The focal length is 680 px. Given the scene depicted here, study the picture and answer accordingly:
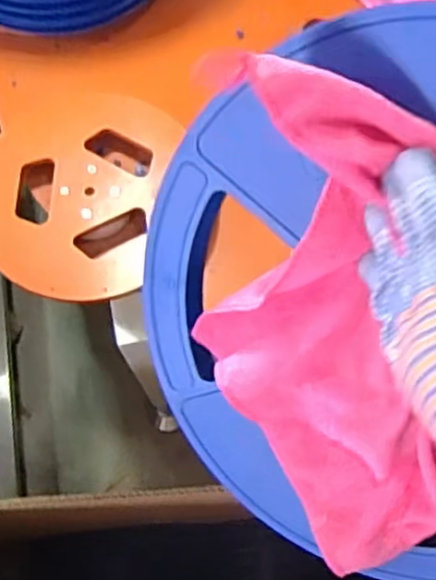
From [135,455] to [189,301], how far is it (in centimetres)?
90.9

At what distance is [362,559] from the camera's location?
1.280 ft

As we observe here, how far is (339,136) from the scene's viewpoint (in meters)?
0.321

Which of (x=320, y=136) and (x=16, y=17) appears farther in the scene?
(x=16, y=17)

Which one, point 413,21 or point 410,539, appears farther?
point 410,539

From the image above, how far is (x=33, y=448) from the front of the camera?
122.8cm

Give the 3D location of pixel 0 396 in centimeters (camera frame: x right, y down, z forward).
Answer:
(-38.7, 19.7, 122.2)

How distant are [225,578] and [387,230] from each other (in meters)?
0.625

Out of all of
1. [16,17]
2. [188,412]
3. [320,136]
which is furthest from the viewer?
[16,17]

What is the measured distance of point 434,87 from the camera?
1.073 feet

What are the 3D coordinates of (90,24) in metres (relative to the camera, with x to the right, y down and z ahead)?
(-0.162, -0.339, 0.945)

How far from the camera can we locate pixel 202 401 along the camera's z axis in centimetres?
44.4

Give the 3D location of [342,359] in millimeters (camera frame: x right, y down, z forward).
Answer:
(71, 40, 380)

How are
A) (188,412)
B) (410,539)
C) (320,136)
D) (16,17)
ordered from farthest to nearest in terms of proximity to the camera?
(16,17) → (188,412) → (410,539) → (320,136)

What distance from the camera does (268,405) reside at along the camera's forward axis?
40.1 centimetres

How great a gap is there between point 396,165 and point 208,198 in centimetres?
11.6

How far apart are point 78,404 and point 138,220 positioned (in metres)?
0.578

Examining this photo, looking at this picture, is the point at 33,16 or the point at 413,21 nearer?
the point at 413,21

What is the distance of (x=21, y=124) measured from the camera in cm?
86.8

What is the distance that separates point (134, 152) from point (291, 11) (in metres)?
0.314

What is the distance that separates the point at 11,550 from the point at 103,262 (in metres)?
0.354

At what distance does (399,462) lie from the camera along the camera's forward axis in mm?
390

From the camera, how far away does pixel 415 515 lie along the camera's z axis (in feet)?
1.270
